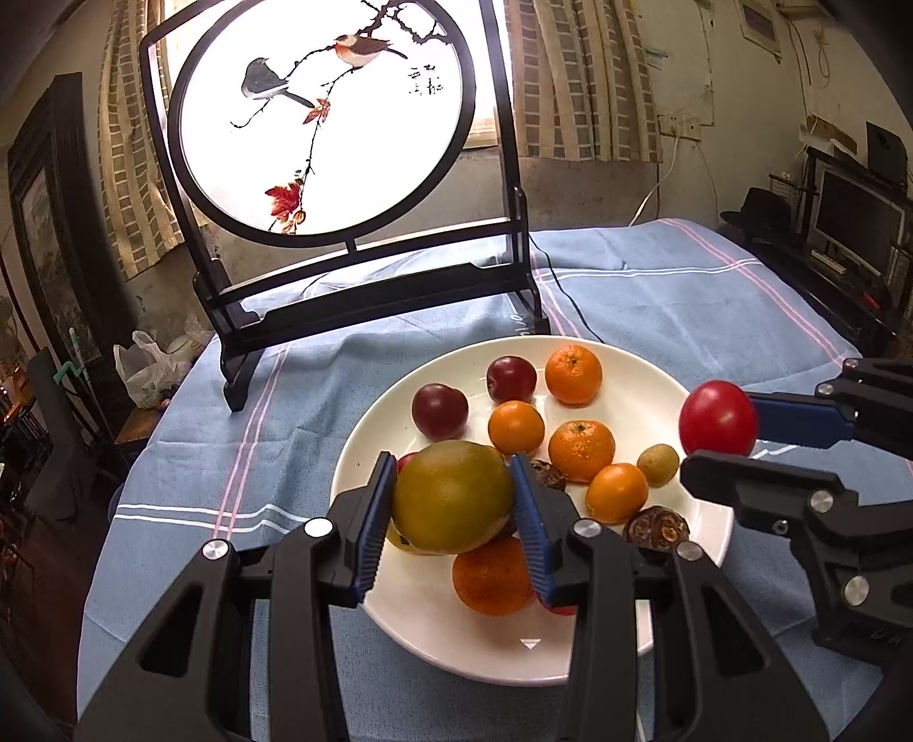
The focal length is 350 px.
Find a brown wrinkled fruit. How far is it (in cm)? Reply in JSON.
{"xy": [656, 525], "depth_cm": 15.3}
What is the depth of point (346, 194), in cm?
29.3
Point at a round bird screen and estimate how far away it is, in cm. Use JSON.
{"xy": [320, 114], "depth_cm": 23.7}
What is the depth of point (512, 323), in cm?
37.8
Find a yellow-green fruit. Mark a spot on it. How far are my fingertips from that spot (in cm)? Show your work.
Where the fingertips would meet: pixel (450, 466), depth ~ 13.1 cm
Yellow-green fruit: pixel (450, 496), depth ~ 9.7 cm
Ahead = object depth - fingertip depth = 9.7 - 13.1 = -3.4 cm
Right of the fingertips ~ 0.0 cm
Down from the fingertips ~ 0.0 cm
Distance = sqrt(ahead**2 + right**2 + down**2) = sqrt((-3.4)**2 + 0.0**2 + 0.0**2) = 3.4 cm
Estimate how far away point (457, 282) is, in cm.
36.8
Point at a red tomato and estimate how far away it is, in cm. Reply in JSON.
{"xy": [718, 418], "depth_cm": 8.3}
